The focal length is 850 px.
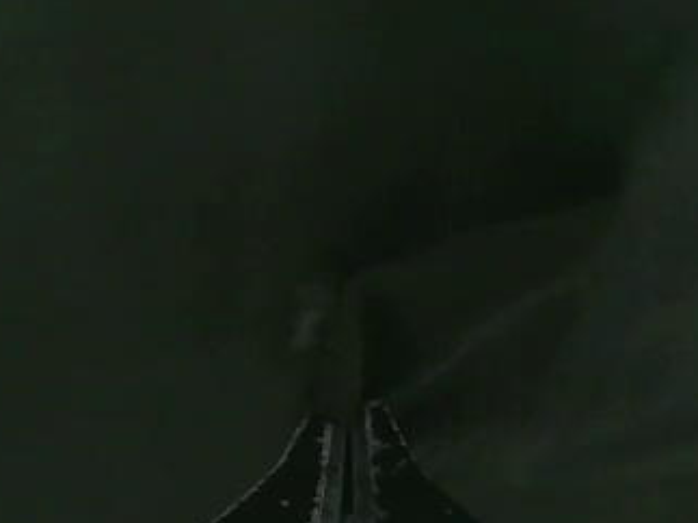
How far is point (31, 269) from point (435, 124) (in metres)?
0.125

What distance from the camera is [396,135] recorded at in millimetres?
251

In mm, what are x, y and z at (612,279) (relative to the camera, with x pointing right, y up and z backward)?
(78, -6, -249)

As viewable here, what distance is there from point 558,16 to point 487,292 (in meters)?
0.083

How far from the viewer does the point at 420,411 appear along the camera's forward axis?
0.835ft

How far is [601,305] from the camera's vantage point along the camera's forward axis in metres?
0.250

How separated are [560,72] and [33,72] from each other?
149 mm

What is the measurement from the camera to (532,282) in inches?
9.96

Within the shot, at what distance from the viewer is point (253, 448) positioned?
26.9 cm

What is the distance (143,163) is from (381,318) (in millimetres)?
82

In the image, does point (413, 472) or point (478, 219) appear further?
point (478, 219)

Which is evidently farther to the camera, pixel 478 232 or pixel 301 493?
pixel 478 232

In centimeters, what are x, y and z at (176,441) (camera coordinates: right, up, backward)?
(-5.4, -5.7, -26.4)

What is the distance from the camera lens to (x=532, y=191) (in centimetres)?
25.9

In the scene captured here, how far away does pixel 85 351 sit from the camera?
25.4cm

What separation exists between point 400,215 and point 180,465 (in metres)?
0.106

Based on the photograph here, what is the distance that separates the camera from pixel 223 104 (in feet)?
0.795

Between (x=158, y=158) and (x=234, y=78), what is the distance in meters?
0.031

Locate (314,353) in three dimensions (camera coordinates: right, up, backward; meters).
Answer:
(-0.011, -0.029, -0.262)

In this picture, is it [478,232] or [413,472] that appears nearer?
[413,472]

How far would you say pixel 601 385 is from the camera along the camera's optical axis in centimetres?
25.3
